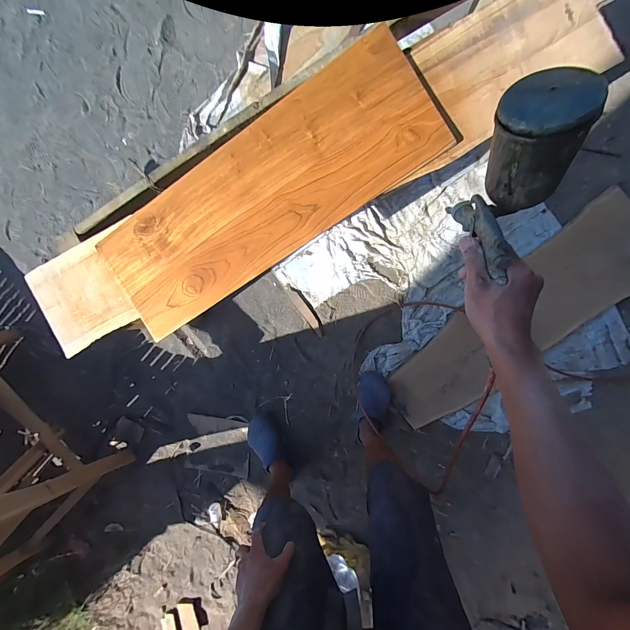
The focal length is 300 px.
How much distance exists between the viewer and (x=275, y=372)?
43.16 inches

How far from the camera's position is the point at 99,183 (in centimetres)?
109.4

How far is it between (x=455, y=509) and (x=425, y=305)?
2.459ft

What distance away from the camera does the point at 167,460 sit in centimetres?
121.6

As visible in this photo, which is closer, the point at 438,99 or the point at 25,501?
the point at 438,99

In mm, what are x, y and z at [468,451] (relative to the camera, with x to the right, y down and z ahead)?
(551, 490, 1060)

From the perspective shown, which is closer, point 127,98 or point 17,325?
point 127,98

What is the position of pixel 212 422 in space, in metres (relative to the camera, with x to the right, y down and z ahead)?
(-0.400, 0.418, 1.154)

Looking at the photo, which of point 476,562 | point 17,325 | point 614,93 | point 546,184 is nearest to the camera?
point 546,184

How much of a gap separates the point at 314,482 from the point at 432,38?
1.283 meters

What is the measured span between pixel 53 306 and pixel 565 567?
973 mm

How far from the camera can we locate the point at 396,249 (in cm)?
99.2

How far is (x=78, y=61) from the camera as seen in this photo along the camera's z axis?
1.022 meters

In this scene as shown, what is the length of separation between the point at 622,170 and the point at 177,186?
1.273 meters

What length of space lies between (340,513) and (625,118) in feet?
5.182

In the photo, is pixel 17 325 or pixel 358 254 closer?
pixel 358 254

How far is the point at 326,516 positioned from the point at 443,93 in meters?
1.326

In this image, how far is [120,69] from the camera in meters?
1.016

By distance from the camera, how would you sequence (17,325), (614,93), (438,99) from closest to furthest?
1. (438,99)
2. (614,93)
3. (17,325)

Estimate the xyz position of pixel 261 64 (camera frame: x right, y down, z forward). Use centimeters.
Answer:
(-17.3, -80.2, 94.9)

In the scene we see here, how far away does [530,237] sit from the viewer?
94.1 centimetres

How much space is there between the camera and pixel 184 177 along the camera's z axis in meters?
0.619

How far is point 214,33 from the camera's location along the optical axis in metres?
0.974
